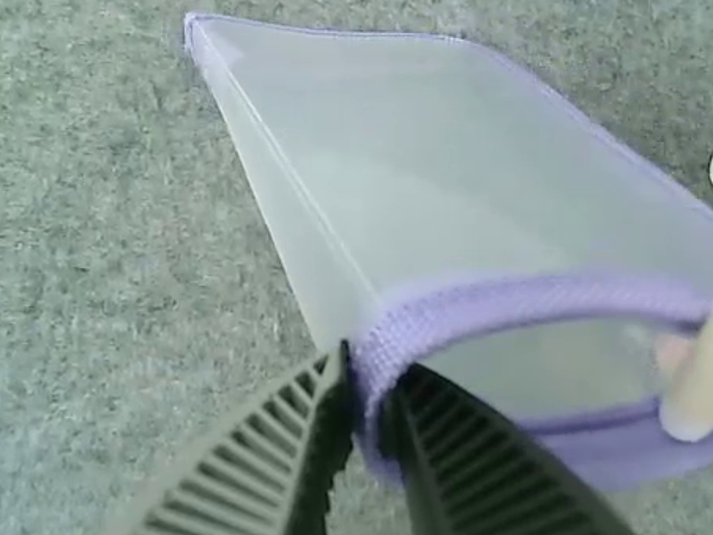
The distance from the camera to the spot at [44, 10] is 29.1cm.
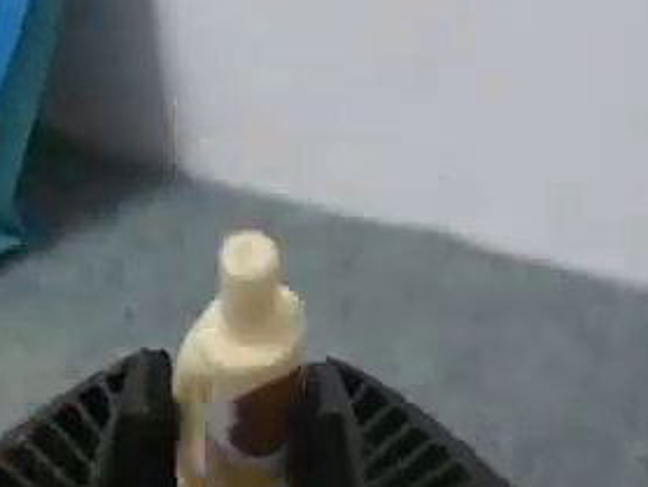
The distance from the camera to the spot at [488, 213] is 50.4cm.
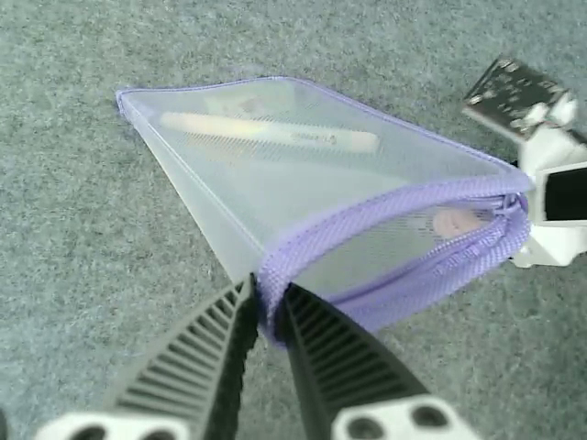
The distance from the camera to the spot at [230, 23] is 30.9cm.
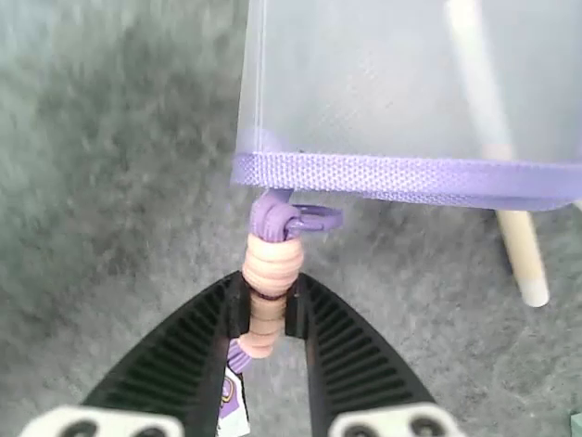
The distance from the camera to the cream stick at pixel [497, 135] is 18.5cm.
